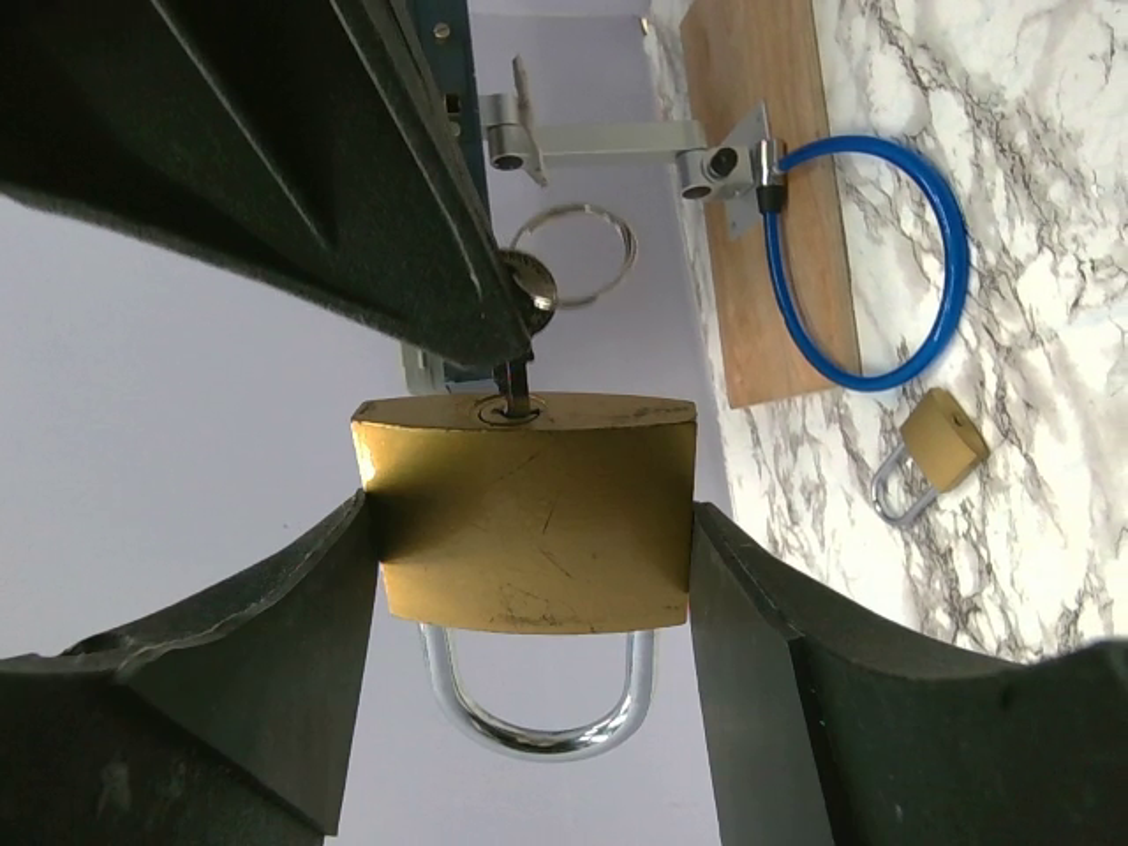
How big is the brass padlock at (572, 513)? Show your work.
Real size ≈ 6.3 cm
Endpoints: (378, 513), (691, 513)
Size in pixels = 691 − 378 = 313 px
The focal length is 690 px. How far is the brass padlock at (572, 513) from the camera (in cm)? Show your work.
Depth = focal length × real size ÷ size in pixels = 690 × 6.3 ÷ 313 = 13.9 cm
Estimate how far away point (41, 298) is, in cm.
71.8
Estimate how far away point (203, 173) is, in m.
0.11
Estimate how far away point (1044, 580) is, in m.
0.41
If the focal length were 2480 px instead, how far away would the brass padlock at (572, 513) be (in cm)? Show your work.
Depth = focal length × real size ÷ size in pixels = 2480 × 6.3 ÷ 313 = 49.9 cm
